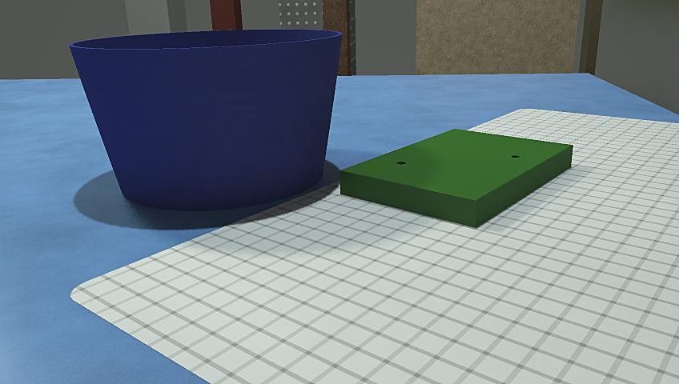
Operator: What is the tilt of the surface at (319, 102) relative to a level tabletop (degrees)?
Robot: 80
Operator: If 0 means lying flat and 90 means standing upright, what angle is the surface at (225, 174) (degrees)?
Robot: 80
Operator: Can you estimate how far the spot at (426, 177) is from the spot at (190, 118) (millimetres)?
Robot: 133
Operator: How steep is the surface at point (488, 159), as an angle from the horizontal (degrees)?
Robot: 0
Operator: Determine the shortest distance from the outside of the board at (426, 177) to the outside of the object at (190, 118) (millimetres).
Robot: 20
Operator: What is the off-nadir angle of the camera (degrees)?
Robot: 71
